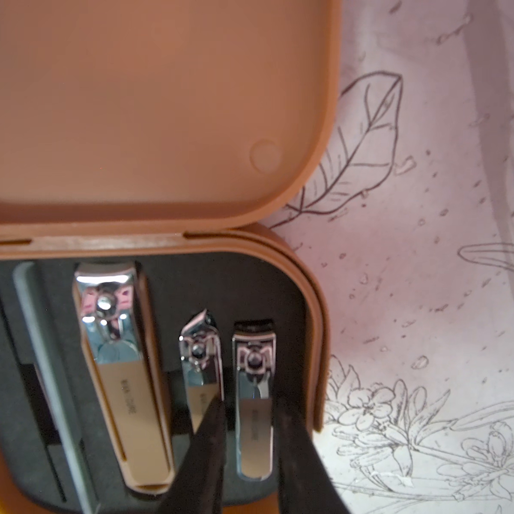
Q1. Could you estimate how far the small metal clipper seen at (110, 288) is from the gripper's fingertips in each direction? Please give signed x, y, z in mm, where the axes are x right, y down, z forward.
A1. (-37, -42, -20)

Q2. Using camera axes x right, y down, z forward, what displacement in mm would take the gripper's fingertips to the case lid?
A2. (-51, -81, -25)

